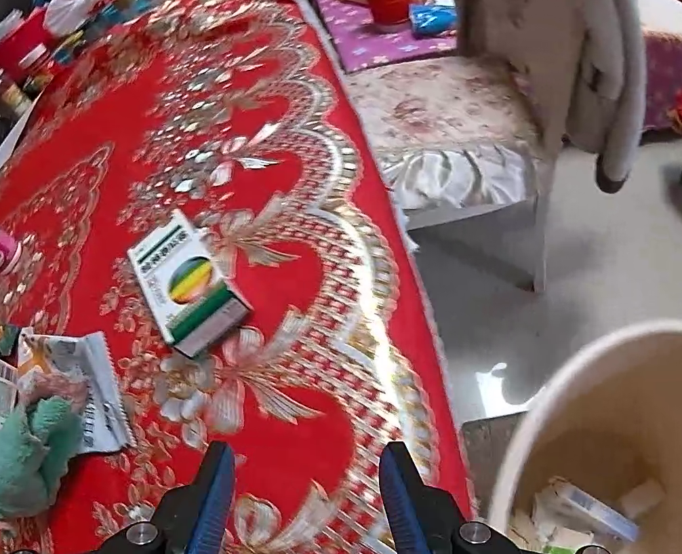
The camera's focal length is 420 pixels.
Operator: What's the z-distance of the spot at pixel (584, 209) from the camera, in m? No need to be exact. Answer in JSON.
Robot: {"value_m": 1.10}
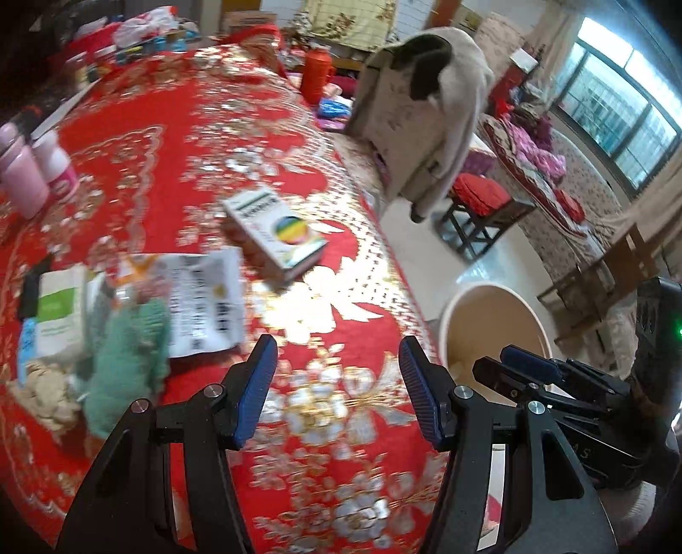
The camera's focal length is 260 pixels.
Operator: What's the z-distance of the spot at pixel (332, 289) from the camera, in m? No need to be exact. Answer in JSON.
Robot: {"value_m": 0.25}
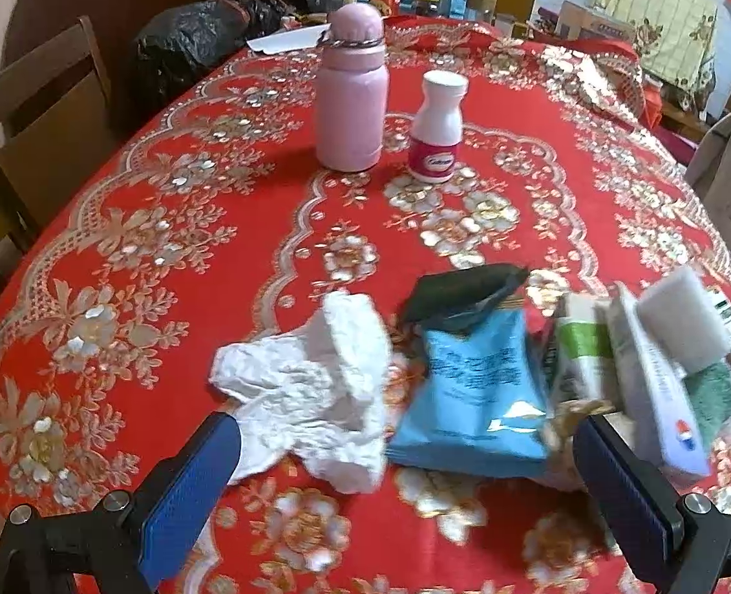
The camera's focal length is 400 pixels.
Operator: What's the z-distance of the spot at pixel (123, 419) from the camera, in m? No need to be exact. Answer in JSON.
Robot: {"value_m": 0.22}
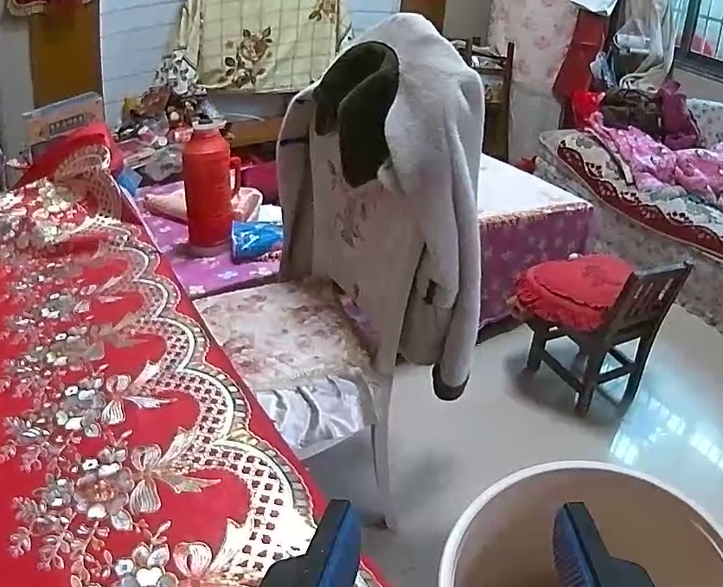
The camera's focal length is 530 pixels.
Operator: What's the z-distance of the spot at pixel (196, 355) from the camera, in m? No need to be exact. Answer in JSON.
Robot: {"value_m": 0.48}
